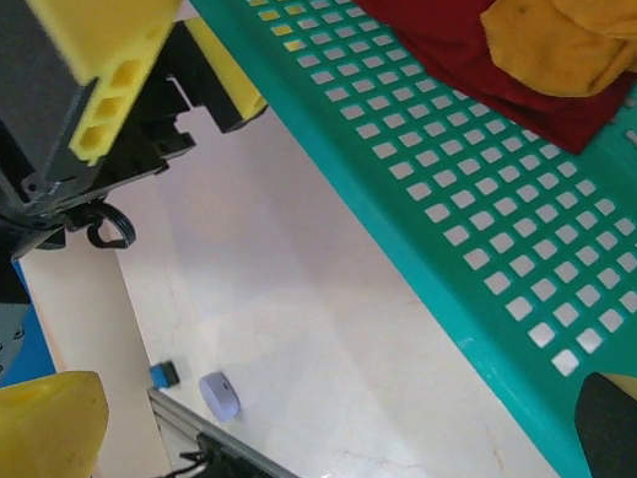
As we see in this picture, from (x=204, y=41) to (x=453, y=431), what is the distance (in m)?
0.284

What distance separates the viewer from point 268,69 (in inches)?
7.30

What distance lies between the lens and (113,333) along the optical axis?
86.1 centimetres

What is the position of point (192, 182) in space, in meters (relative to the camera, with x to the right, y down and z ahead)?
(-0.133, -0.060, 0.514)

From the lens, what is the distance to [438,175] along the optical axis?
0.578 ft

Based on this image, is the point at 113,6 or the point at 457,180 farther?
the point at 457,180

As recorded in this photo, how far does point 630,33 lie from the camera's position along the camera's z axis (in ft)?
0.512

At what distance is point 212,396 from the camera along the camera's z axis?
22.83 inches

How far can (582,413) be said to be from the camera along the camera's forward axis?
0.092 m

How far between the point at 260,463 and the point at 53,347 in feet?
1.410

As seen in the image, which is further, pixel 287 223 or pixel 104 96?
pixel 287 223

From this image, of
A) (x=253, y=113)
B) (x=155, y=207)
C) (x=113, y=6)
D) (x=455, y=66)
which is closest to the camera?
(x=113, y=6)

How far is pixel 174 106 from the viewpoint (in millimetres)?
252

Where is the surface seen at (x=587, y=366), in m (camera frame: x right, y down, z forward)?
(0.083, 0.039, 0.146)

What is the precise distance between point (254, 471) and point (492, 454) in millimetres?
381

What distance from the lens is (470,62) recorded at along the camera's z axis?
0.631 ft

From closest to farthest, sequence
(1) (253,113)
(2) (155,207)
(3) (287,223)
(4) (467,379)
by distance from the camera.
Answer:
(1) (253,113), (4) (467,379), (3) (287,223), (2) (155,207)

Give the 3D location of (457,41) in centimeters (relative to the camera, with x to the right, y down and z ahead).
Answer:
(5.7, -8.1, 19.2)

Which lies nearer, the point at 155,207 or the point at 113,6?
the point at 113,6

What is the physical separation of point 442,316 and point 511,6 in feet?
0.386

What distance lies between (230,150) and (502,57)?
0.297m

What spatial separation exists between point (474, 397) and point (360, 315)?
0.329 ft

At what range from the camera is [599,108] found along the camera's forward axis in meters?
0.188
